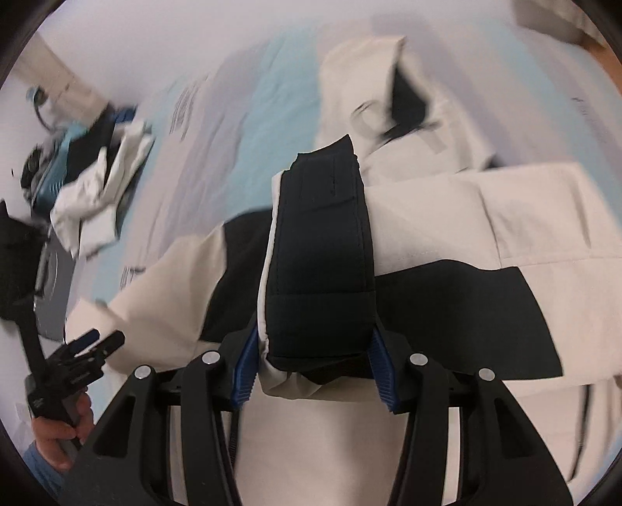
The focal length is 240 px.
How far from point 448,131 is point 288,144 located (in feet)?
0.743

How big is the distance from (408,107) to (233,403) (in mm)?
344

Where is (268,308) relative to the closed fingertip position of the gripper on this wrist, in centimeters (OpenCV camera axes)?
(-2.0, -1.4, -3.0)

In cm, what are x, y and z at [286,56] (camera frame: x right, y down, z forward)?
(-6.7, -47.1, 43.0)

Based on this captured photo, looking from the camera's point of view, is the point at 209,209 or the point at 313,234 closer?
the point at 313,234

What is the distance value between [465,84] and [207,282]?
1.641 ft

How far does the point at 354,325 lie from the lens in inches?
3.73

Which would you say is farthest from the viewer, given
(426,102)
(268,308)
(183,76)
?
(183,76)

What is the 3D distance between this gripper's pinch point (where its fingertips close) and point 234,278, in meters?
0.150

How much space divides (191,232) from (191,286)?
0.361 ft

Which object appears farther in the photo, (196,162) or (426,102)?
(196,162)

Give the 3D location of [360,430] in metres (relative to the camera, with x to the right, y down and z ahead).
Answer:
(0.040, 0.152, 0.165)

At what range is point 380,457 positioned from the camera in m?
0.149

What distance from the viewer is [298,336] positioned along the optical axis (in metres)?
0.094

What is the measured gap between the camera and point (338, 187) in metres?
0.122

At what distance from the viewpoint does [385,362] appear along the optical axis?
0.257 ft

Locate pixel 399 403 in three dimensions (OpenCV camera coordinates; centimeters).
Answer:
(2.6, 4.6, 6.0)

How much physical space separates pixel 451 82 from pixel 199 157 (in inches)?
18.96

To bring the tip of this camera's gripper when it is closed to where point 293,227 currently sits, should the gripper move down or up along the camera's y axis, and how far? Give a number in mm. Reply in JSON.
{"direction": "up", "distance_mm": 49}

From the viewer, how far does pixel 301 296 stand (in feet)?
0.325

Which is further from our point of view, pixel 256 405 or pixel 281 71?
pixel 281 71

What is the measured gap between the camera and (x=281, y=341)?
0.094 metres

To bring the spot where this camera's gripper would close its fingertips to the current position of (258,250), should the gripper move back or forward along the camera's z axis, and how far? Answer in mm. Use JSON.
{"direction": "forward", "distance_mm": 126}

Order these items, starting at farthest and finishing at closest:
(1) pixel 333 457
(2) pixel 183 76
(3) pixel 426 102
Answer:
(2) pixel 183 76 > (3) pixel 426 102 > (1) pixel 333 457

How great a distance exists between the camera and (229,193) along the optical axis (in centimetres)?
34.4

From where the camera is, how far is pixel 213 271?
0.874ft

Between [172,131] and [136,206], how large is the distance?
21.9cm
